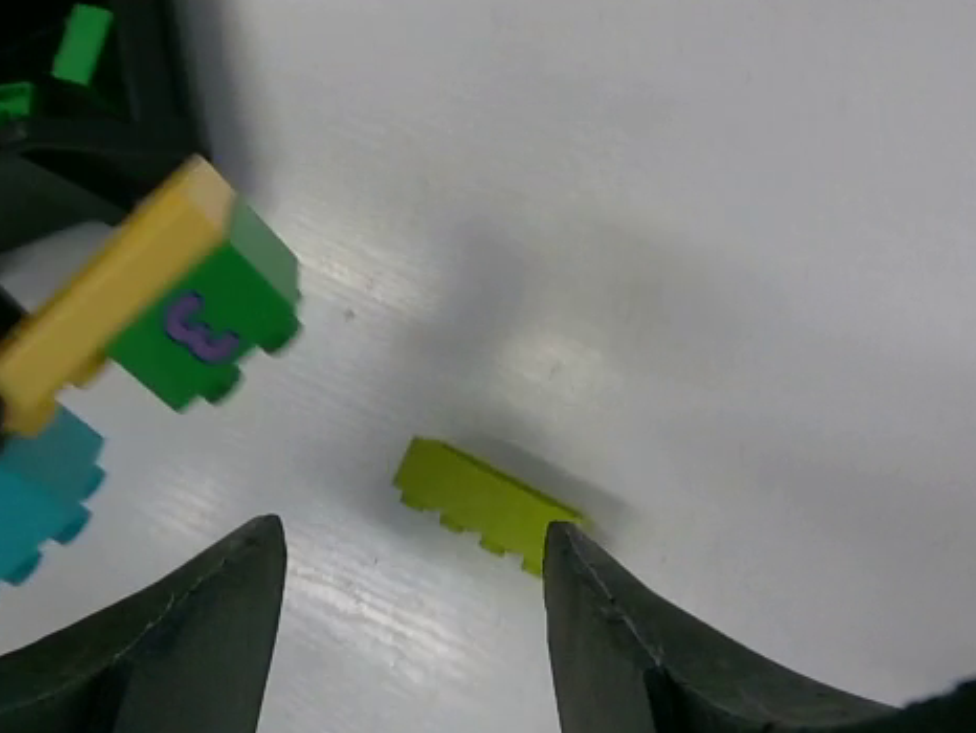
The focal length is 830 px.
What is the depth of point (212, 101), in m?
0.352
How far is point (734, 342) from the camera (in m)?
0.280
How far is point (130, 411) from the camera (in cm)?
35.2
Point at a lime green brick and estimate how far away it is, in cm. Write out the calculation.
Location: (438, 476)
Endpoints: (473, 530), (502, 475)
Size in pixels = sqrt((502 - 473)^2 + (530 - 475)^2) = 62 px
Physical size ≈ 2.1 cm
Distance from the camera = focal length * physical size / size in pixels = 830 * 2.1 / 62 = 28.1 cm
